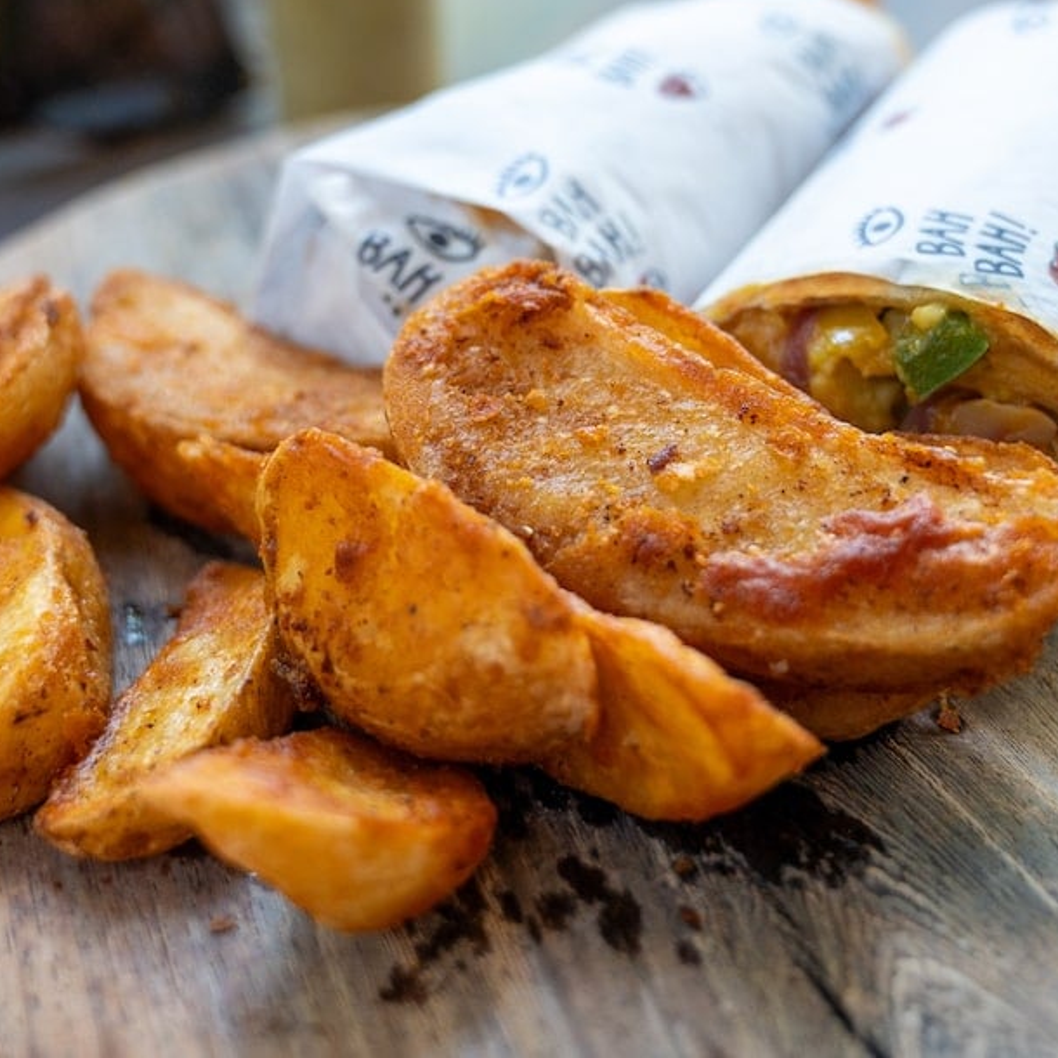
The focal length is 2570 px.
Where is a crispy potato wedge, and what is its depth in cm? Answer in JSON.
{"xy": [734, 493], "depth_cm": 31.3}
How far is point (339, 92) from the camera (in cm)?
51.7
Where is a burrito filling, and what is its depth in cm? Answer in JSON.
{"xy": [909, 373], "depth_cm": 34.7}
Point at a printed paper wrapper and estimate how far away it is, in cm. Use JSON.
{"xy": [576, 160], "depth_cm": 38.6}
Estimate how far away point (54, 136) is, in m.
0.54
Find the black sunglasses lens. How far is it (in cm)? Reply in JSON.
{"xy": [108, 25], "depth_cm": 51.0}
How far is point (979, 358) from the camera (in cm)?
34.6
